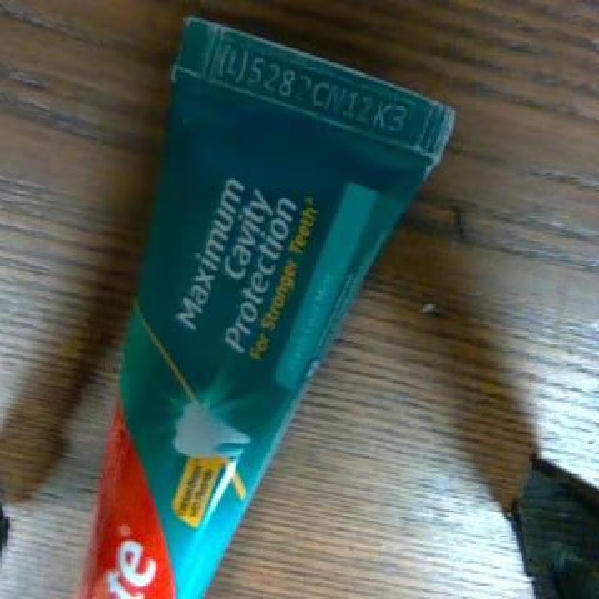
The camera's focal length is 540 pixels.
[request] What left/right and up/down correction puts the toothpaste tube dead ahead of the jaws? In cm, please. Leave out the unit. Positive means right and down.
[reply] +0.6, -6.1
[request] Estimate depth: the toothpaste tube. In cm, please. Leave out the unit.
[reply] 6.3
